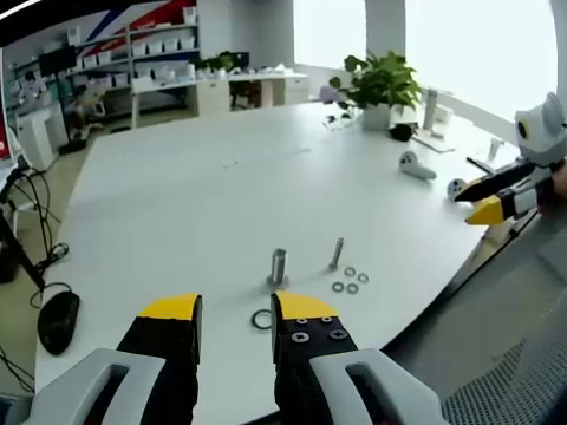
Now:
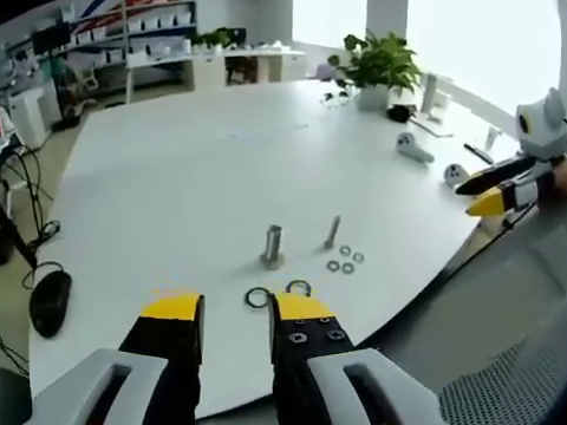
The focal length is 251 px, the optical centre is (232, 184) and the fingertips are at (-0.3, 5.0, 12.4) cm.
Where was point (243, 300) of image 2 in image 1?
[250, 322]
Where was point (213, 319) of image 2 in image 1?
[217, 336]
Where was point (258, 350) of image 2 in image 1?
[262, 367]
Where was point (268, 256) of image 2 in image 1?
[274, 279]
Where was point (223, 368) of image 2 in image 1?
[228, 385]
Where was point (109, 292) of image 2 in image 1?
[117, 312]
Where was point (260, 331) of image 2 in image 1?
[265, 348]
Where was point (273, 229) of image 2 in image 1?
[278, 253]
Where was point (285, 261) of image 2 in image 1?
[290, 283]
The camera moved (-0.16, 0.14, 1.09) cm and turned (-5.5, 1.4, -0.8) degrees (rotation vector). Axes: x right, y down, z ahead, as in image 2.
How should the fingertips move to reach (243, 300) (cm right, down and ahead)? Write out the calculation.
Match in image 1: (250, 322)
Lens distortion: too large to triangulate
Estimated depth: about 29.9 cm
Right of the camera: about 1.5 cm
Down from the camera: about 14.9 cm
From the fingertips = (right, down, depth) - fingertips = (1.5, 14.9, 29.9) - (-0.3, 5.0, 12.4) = (1.8, 9.9, 17.5) cm
Between the fingers? no
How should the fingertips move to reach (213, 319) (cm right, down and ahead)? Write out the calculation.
Match in image 1: (217, 336)
Lens distortion: too large to triangulate
Estimated depth: about 27.7 cm
Right of the camera: about -2.4 cm
Down from the camera: about 16.6 cm
From the fingertips = (right, down, depth) - fingertips = (-2.4, 16.6, 27.7) - (-0.3, 5.0, 12.4) = (-2.1, 11.6, 15.3) cm
Between the fingers? no
